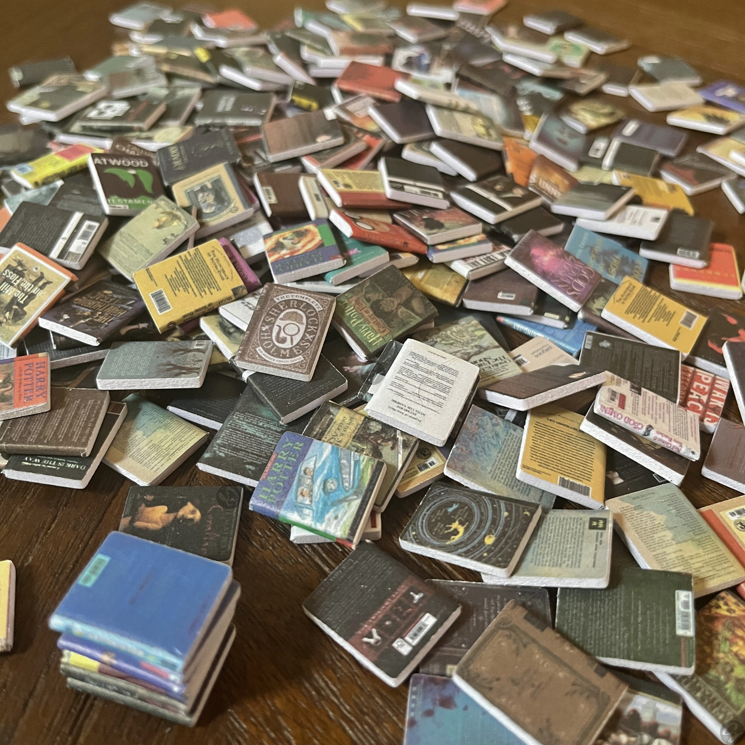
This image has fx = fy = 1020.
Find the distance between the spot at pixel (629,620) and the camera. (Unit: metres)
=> 0.170
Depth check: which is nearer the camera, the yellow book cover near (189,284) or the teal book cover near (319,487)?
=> teal book cover
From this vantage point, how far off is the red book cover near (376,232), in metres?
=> 0.230
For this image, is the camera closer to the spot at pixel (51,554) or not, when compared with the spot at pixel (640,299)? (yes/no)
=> Yes
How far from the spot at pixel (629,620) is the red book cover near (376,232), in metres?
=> 0.104
